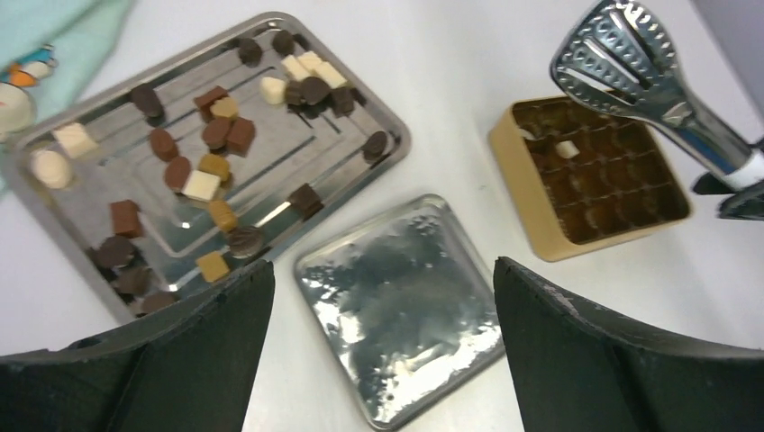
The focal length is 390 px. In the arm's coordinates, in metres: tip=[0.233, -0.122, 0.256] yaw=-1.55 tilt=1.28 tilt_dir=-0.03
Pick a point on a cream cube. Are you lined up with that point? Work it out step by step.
Cream cube: at (203, 184)
Going straight down, the gripper lands at: (344, 334)
Gap right in the image ~ -0.144 m
Gap up in the image ~ 0.138 m
Image right, in the arm's axes = (cos(yaw), sin(yaw)) = (cos(-1.55), sin(-1.55)) = (0.021, -1.000)
Image up, in the arm's axes = (-sin(yaw), cos(yaw)) = (1.000, 0.021)
Move = gap right * image right + gap up * image up = -0.144 * (0.021, -1.000) + 0.138 * (1.000, 0.021) = (0.135, 0.147) m
Goal = tip + move = (0.233, -0.122) + (0.135, 0.147) = (0.368, 0.025) m
Distance to move = sqrt(0.135**2 + 0.147**2) = 0.200 m
Lined up (within 0.02 m)? 0.200 >= 0.02, so no
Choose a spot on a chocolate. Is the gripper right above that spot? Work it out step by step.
Chocolate: at (160, 139)
Going straight down, the gripper lands at: (344, 334)
Gap right in the image ~ -0.193 m
Gap up in the image ~ 0.186 m
Image right, in the arm's axes = (cos(yaw), sin(yaw)) = (cos(-1.55), sin(-1.55)) = (0.021, -1.000)
Image up, in the arm's axes = (-sin(yaw), cos(yaw)) = (1.000, 0.021)
Move = gap right * image right + gap up * image up = -0.193 * (0.021, -1.000) + 0.186 * (1.000, 0.021) = (0.182, 0.197) m
Goal = tip + move = (0.233, -0.122) + (0.182, 0.197) = (0.415, 0.075) m
Distance to move = sqrt(0.182**2 + 0.197**2) = 0.268 m
Lined up (within 0.02 m)? 0.268 >= 0.02, so no
